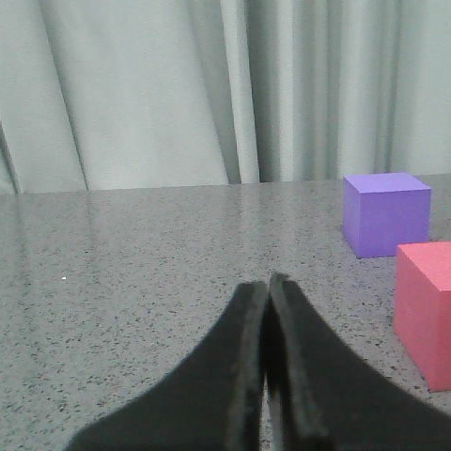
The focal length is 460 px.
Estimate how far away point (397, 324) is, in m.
0.29
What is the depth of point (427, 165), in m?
0.67
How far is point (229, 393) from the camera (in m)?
0.07
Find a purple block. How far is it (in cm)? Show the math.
Location: (387, 206)
Endpoints: (344, 215), (429, 215)
Size in the image = 429 - 344 = 85 px
Real size: about 7.7 cm
Depth = focal length * real size / size in the image = 460 * 7.7 / 85 = 41.7 cm
